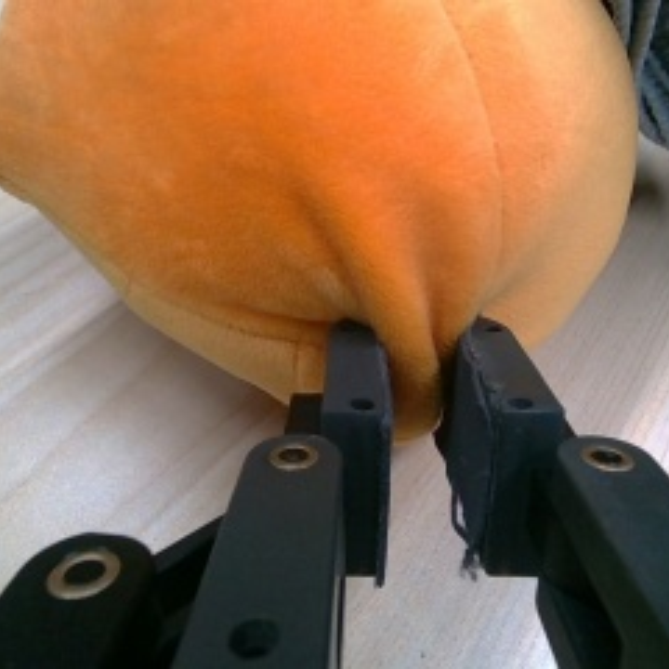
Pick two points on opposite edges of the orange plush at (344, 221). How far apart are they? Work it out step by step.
Physical span ≈ 10.6 cm
Opposite edges: (54, 221), (623, 221)
Apparent span = 623 - 54 = 569 px
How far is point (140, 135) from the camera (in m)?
0.105
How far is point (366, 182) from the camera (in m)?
0.086
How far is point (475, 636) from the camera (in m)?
0.124
